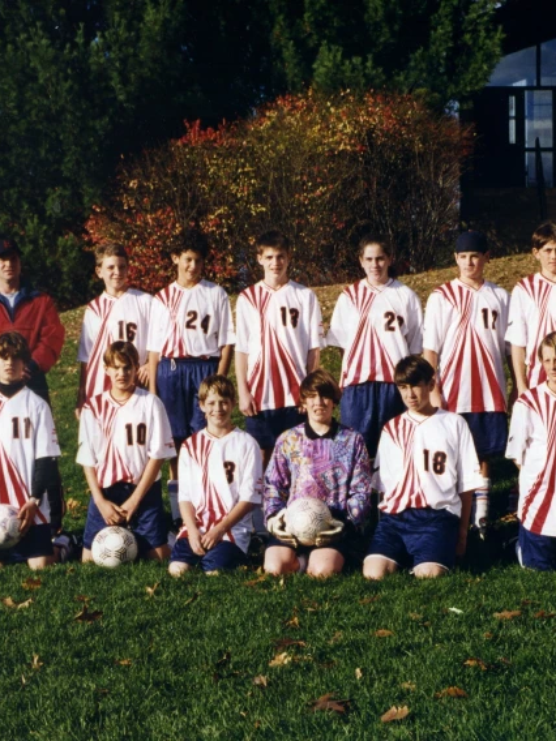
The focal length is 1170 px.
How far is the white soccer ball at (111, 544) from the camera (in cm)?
758.6
